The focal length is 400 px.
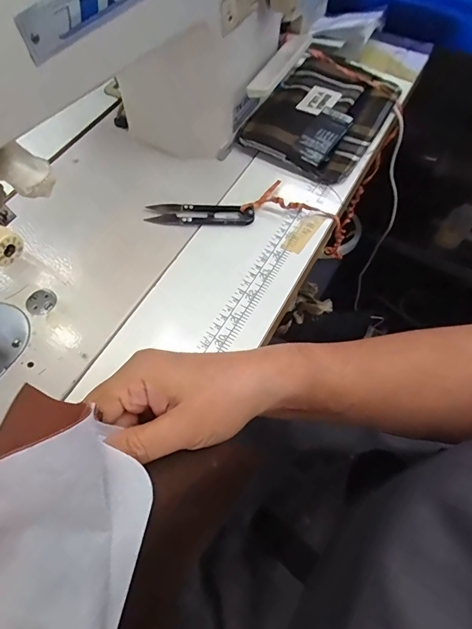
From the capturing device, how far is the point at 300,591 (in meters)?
0.338

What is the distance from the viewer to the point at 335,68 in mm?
465

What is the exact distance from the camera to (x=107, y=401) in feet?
0.749

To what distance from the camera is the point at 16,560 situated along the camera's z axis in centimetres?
20.9

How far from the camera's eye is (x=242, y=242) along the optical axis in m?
0.373

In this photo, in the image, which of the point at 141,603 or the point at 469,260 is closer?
the point at 141,603

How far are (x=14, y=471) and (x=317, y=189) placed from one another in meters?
0.351

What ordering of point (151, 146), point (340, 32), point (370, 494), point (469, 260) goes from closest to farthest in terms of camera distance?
1. point (370, 494)
2. point (151, 146)
3. point (340, 32)
4. point (469, 260)

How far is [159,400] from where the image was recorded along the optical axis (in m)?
0.235

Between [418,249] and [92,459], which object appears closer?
[92,459]

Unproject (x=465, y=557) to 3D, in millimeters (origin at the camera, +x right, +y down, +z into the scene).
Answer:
(110, 116, 192)

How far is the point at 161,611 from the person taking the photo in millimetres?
369

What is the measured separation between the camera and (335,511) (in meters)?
0.355

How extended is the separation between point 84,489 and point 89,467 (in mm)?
12

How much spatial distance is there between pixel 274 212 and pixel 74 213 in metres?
0.202

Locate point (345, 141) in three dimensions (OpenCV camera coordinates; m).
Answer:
(0.121, -0.192, 0.443)

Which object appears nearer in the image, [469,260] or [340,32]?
[340,32]

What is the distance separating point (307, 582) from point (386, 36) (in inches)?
25.74

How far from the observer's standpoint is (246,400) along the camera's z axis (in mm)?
245

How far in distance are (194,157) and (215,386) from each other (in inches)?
11.15

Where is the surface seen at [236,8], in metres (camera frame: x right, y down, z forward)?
(0.000, -0.249, 0.327)

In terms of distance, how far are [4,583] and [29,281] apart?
0.226 metres

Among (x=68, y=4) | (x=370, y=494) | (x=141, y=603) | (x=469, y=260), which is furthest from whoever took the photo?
(x=469, y=260)
